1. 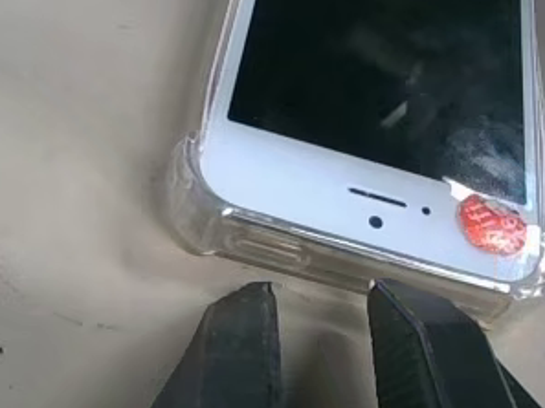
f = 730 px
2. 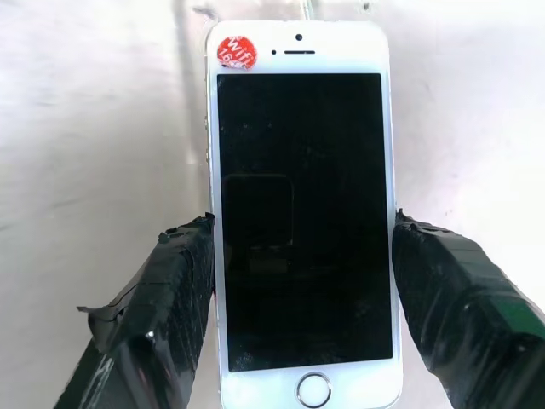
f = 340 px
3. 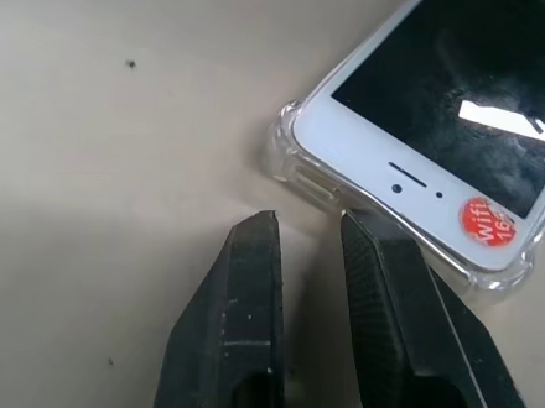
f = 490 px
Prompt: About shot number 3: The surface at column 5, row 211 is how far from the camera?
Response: 97 millimetres

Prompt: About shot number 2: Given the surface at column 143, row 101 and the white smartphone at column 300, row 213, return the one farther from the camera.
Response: The surface at column 143, row 101

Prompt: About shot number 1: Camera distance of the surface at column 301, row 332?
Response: 104 millimetres

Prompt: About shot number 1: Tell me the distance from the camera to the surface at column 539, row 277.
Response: 107 millimetres

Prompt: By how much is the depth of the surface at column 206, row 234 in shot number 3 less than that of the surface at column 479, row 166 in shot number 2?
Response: 39 millimetres

